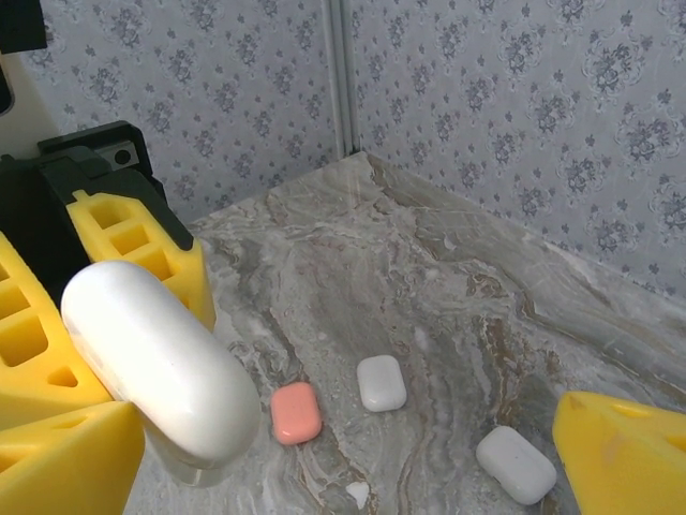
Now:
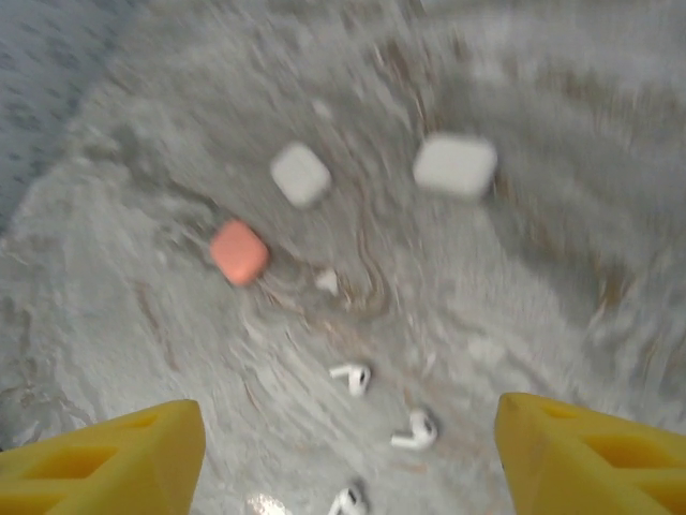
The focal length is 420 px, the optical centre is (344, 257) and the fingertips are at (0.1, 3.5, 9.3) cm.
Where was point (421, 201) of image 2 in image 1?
[473, 472]
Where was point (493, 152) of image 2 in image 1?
[553, 476]
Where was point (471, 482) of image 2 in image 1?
out of view
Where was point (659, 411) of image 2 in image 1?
out of view
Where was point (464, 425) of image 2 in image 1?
out of view
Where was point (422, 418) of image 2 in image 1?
out of view
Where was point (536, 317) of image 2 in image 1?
out of view
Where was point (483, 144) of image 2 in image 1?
[547, 462]
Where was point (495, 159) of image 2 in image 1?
[553, 482]
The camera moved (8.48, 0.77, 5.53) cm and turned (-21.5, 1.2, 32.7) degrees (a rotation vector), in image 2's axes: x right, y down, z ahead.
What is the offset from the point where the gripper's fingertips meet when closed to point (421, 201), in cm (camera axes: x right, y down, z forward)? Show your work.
Same point in image 1: (473, 472)
Lens distortion: small
Without the rotation = (473, 472) rotated by (21.5, -1.2, -32.7) degrees = (500, 216)
Shift in x = 500 - 421 = 79 px
Pixels from centre = 500 - 344 = 156 px
Depth = (focal length * move right - pixels from centre * move ahead) / shift = (420 * 8.48 - 156 * 5.53) / 79 = (3561.6 - 862.68) / 79 = 2698.92 / 79 = 34.2 cm
Right of the camera = (x - centre x) * depth / focal length = (421 - 344) * 34.2 / 420 = 6.3 cm
Down from the camera = (y - centre y) * depth / focal length = (201 - 257) * 34.2 / 420 = -4.6 cm
Offset = (right, down, depth) - fingertips = (6.3, -4.6, 34.2) - (0.1, 3.5, 9.3) = (6.2, -8.1, 24.9) cm
Between the fingers? no
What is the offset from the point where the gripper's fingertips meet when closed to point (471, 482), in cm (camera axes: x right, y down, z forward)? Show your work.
Same point in image 1: out of view, so can't triangulate
Depth: about 25.5 cm
Right of the camera: about 7.8 cm
Down from the camera: about 13.8 cm
Offset = (right, down, depth) - fingertips = (7.8, 13.8, 25.5) - (0.1, 3.5, 9.3) = (7.7, 10.3, 16.2) cm
Between the fingers? no
